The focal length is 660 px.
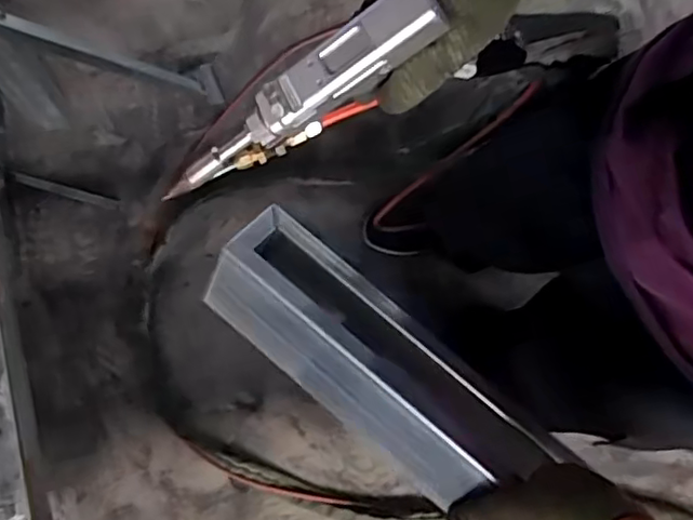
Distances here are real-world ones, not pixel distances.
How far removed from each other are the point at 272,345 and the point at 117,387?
2.801ft

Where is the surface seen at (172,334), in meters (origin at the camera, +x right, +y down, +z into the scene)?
(-0.382, 0.161, 1.396)

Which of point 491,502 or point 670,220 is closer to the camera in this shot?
point 670,220

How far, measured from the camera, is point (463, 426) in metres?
0.58

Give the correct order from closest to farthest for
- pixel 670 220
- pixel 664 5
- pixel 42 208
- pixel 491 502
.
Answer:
pixel 670 220 < pixel 491 502 < pixel 42 208 < pixel 664 5

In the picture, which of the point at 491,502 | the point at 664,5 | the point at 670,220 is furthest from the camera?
the point at 664,5

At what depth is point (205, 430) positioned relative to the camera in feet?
4.41

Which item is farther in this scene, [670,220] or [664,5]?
[664,5]

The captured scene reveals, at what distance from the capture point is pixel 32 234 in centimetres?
139.1

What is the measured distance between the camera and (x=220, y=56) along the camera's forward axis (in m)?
1.53

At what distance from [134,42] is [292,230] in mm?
1115

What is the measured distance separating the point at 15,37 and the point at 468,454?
98.0cm

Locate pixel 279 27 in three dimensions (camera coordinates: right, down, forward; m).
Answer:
(-0.169, -0.564, 1.575)

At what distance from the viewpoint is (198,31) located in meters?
1.56

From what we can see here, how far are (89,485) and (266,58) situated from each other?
103.3cm

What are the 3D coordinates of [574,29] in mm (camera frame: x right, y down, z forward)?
(194, -199, 588)

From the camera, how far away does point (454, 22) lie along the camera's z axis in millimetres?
440

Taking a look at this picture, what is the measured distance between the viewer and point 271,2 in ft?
5.18

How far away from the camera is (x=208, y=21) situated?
1.57m

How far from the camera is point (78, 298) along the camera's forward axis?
4.660 ft

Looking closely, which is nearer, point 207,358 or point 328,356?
point 328,356

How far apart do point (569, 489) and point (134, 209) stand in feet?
3.78

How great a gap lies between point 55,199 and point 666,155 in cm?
127.5
